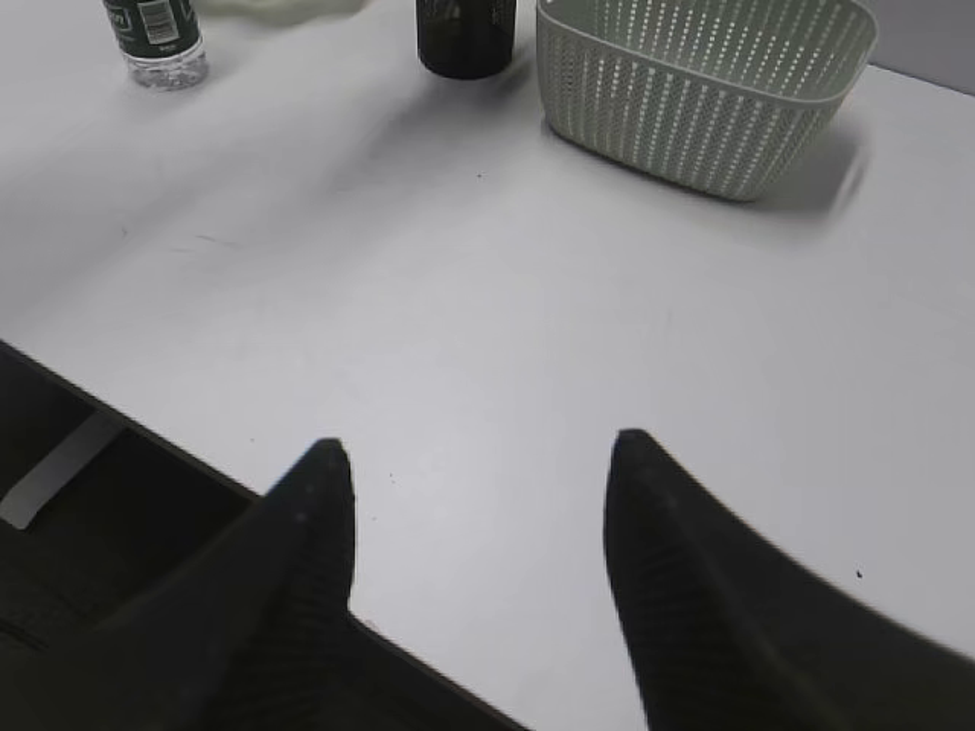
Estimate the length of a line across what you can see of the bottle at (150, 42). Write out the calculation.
Physical size ≈ 5.5 cm
Edges: (122, 50), (198, 30)
Size in pixels = √((198 - 122)² + (50 - 30)²) = 79 px
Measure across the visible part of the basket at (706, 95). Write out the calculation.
Physical size ≈ 18.9 cm
Edges: (543, 100), (841, 100)
Size in pixels = 841 - 543 = 298 px
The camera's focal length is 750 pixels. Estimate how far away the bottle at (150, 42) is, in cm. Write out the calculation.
Depth = focal length · physical size / size in pixels = 750 · 5.5 / 79 = 52.2 cm
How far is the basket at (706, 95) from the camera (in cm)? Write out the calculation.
Depth = focal length · physical size / size in pixels = 750 · 18.9 / 298 = 47.6 cm
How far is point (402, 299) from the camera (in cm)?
43.8
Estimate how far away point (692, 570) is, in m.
0.082
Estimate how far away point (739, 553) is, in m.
0.084
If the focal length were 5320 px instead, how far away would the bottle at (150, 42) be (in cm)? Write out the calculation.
Depth = focal length · physical size / size in pixels = 5320 · 5.5 / 79 = 370.4 cm
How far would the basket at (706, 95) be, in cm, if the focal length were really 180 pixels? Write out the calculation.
Depth = focal length · physical size / size in pixels = 180 · 18.9 / 298 = 11.4 cm
